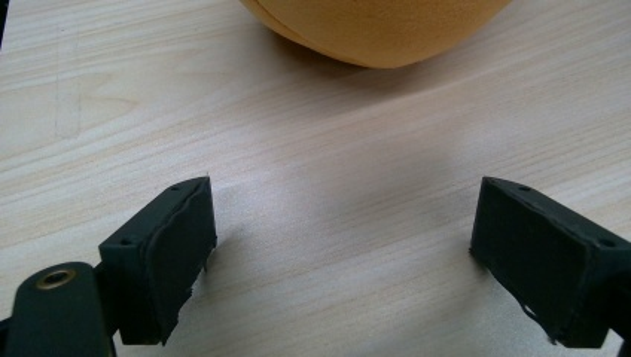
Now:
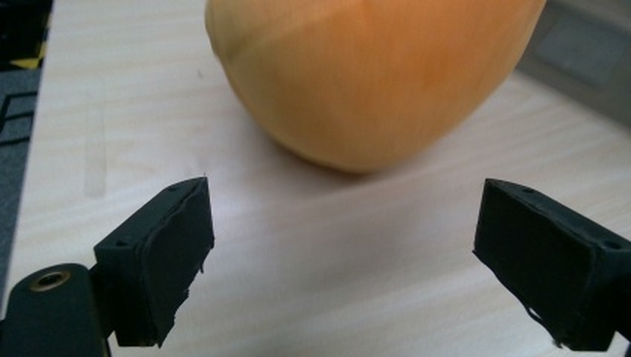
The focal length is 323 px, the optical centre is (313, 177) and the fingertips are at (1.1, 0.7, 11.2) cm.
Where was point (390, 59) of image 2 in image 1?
out of view
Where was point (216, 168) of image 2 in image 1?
[212, 94]
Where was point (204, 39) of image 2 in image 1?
out of view
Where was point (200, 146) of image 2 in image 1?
[191, 71]
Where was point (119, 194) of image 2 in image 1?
[97, 131]
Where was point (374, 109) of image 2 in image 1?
out of view
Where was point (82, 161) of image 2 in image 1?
[53, 99]
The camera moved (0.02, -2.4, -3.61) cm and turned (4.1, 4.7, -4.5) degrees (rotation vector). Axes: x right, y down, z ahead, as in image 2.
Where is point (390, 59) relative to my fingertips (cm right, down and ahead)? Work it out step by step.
Match in image 1: out of view, so can't triangulate
Depth by eye: about 10.7 cm
Right of the camera = (x - centre x) * depth / focal length = (390 - 313) * 10.7 / 323 = 2.6 cm
Down from the camera = (y - centre y) * depth / focal length = (59 - 177) * 10.7 / 323 = -3.9 cm
Offset = (right, down, depth) - fingertips = (2.6, -3.9, 10.7) - (1.1, 0.7, 11.2) = (1.5, -4.6, -0.5) cm
Is that point where the fingertips would close? no
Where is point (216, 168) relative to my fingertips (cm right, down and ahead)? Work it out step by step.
Match in image 1: (212, 94)
Lens distortion: small
With the camera's turn undone = (212, 94) rotated by (-4.1, -4.7, 4.5) degrees = (190, 107)
Shift in y = 107 - 168 = -61 px
Pixels from centre = 107 - 177 = -70 px
Depth = (focal length * move down - pixels from centre * move ahead) / shift = (323 * (-2.4) - (-70) * (-3.61)) / (-61) = (-775.2 - 252.7) / (-61) = -1027.9 / (-61) = 16.9 cm
Right of the camera = (x - centre x) * depth / focal length = (216 - 313) * 16.9 / 323 = -5.1 cm
Down from the camera = (y - centre y) * depth / focal length = (168 - 177) * 16.9 / 323 = -0.5 cm
Offset = (right, down, depth) - fingertips = (-5.1, -0.5, 16.9) - (1.1, 0.7, 11.2) = (-6.2, -1.2, 5.7) cm
Is that point where the fingertips would close? no
